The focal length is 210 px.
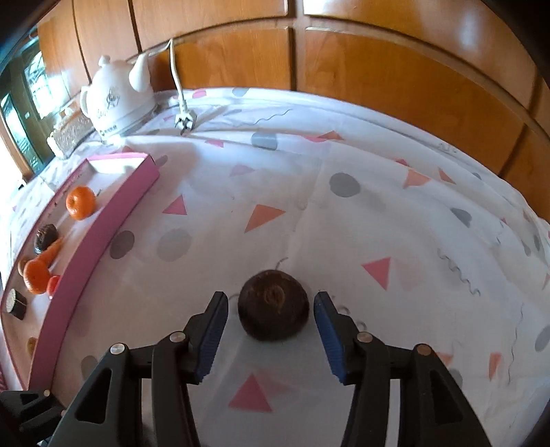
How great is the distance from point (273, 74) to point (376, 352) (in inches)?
14.46

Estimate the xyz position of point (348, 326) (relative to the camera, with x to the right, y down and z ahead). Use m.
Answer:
(0.034, 0.038, 0.082)

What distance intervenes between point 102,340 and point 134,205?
0.13m

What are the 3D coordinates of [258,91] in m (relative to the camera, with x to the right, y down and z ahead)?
(-0.019, -0.238, 0.280)

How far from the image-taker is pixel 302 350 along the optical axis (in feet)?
0.38

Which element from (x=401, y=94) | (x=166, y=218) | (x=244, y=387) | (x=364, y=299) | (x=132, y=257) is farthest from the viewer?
(x=401, y=94)

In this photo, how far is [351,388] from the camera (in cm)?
9.9

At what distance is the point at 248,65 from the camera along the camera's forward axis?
26.0cm

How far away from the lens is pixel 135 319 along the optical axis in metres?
0.12

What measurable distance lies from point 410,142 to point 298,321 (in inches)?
10.30

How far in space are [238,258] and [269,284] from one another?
0.04 meters

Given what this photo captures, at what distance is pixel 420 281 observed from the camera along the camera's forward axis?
0.13 metres

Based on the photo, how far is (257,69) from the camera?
26.4 cm

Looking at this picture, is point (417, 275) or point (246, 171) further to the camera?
point (246, 171)

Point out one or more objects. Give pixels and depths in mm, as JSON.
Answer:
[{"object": "round dark brown fruit", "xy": [273, 309], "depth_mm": 112}, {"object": "white kettle", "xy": [117, 100], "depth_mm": 246}]

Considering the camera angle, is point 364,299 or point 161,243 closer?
point 364,299

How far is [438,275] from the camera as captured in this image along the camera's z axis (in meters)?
0.13

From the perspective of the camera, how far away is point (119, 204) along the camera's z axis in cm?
16.2
